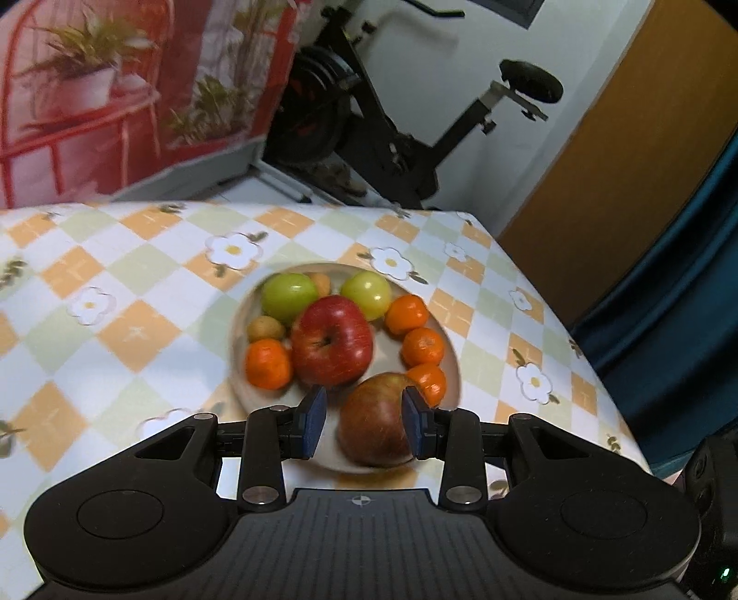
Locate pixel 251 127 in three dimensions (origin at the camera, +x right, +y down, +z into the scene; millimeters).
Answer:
(-378, -629, 1015)

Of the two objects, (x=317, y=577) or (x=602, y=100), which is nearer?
(x=317, y=577)

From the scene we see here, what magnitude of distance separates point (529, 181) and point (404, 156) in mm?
526

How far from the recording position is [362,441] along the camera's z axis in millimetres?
204

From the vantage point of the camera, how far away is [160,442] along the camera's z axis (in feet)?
0.255

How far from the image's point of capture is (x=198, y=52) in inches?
24.14

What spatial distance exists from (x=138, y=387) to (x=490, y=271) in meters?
0.452

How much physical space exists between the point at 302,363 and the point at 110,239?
9.66 inches

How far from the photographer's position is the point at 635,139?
499mm

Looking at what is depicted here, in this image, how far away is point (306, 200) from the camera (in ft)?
4.141

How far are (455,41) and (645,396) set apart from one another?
4.242ft

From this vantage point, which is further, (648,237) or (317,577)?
(648,237)

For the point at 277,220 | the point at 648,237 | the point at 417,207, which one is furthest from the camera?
the point at 417,207

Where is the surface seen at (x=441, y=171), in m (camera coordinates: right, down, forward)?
(0.328, -0.578, 1.318)

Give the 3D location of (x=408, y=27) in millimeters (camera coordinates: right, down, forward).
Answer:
(183, -1110, 997)

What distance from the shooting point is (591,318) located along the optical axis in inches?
30.77

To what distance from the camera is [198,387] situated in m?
0.228

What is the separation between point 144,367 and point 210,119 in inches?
35.55

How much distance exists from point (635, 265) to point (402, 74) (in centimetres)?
109.0

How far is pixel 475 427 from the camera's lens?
0.091 metres

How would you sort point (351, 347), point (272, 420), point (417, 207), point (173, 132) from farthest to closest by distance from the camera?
point (417, 207), point (173, 132), point (351, 347), point (272, 420)

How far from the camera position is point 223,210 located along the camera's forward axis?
0.364 m

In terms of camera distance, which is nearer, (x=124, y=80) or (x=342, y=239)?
(x=342, y=239)
